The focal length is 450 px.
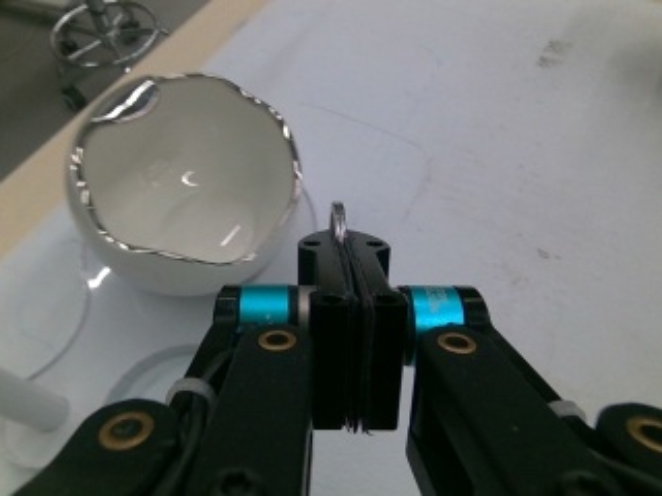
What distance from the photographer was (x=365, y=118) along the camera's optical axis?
0.402m

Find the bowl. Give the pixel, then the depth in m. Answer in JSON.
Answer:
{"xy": [183, 207], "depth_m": 0.304}

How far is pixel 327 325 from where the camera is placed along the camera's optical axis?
80mm

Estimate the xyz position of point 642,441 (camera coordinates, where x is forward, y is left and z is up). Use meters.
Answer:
(0.057, -0.038, -0.024)

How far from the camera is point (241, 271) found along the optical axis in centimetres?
24.3

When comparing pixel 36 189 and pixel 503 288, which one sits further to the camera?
pixel 36 189

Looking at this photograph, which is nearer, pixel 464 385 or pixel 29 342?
pixel 464 385

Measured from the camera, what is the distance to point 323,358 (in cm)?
8.1

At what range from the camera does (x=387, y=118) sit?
40.4 cm

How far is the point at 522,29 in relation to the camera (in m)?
0.486

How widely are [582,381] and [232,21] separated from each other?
481mm

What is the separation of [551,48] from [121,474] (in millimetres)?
541

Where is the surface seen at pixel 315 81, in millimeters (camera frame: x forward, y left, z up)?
(424, 16, 157)

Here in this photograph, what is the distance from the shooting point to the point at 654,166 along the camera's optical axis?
39.3 cm

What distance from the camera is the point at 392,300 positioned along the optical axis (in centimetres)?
8.1

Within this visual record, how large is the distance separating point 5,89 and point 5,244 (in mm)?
1410

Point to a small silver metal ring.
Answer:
(338, 218)

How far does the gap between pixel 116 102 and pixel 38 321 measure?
15.5 cm

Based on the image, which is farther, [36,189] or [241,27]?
[241,27]
